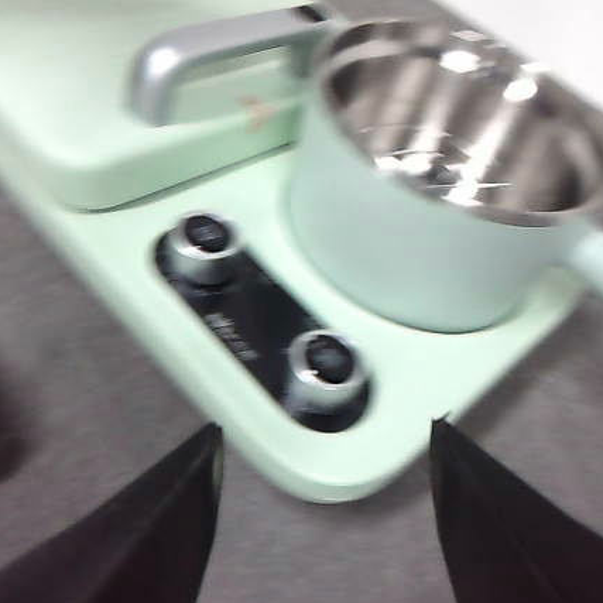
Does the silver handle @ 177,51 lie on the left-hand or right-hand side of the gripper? left
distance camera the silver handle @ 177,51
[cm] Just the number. 30.5
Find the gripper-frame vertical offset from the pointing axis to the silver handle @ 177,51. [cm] up 6.8
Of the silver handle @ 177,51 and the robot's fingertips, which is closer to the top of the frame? the silver handle @ 177,51
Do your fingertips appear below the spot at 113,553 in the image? no
